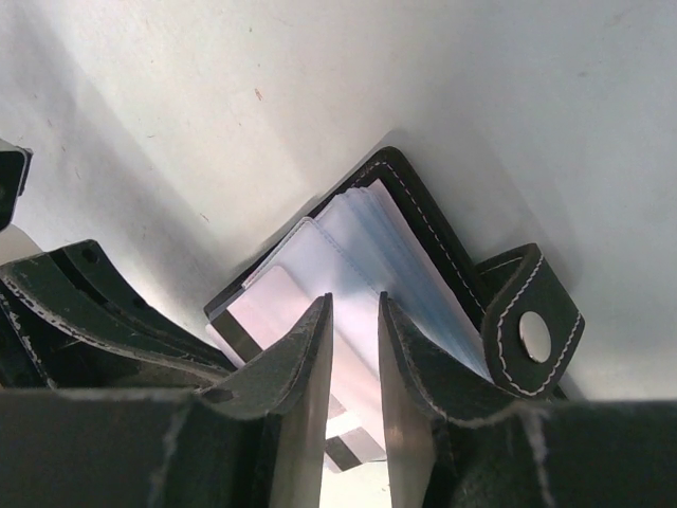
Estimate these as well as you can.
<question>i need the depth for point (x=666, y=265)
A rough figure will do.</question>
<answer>4 in</answer>
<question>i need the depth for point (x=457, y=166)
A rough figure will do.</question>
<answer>5 in</answer>
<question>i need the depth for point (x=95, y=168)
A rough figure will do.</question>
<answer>10 in</answer>
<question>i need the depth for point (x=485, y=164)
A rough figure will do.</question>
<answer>4 in</answer>
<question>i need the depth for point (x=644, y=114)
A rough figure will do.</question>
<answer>3 in</answer>
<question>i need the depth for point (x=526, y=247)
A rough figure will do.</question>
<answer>4 in</answer>
